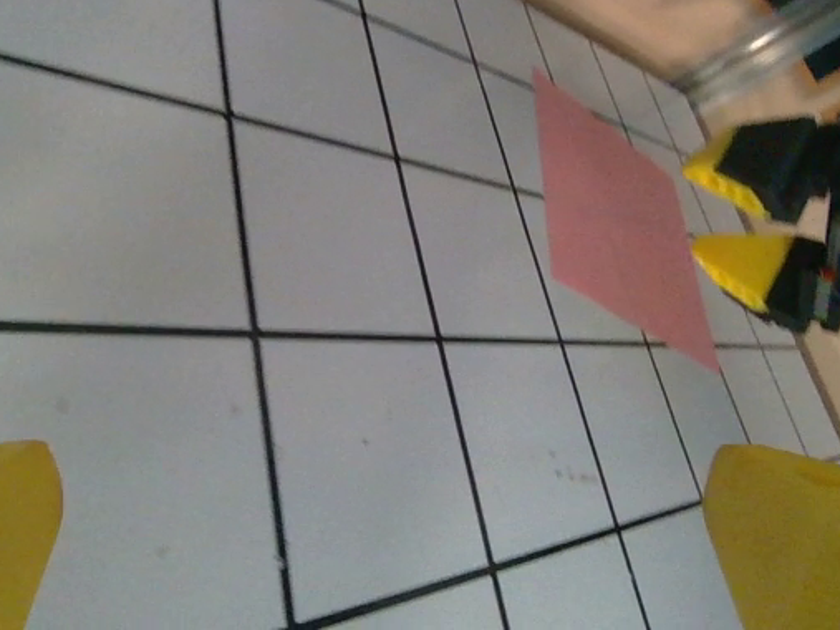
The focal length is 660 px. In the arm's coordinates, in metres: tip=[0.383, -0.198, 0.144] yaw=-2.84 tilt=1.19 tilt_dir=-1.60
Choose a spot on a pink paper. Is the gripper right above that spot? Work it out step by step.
Pink paper: at (615, 219)
Where the gripper would land: (73, 576)
Error right in the image ≈ 0.328 m
Error up in the image ≈ 0.269 m
Image right, in the arm's axes = (cos(yaw), sin(yaw)) = (cos(-2.84), sin(-2.84)) = (-0.955, -0.297)
Image up, in the arm's axes = (-sin(yaw), cos(yaw)) = (0.297, -0.955)
Move = error right × image right + error up × image up = 0.328 × (-0.955, -0.297) + 0.269 × (0.297, -0.955) = (-0.233, -0.354) m
Target = tip + move = (0.383, -0.198) + (-0.233, -0.354) = (0.150, -0.552) m
Distance to move = √((-0.233)² + (-0.354)²) = 0.424 m
Lined up (within 0.02 m)? 0.424 ≥ 0.02, so no
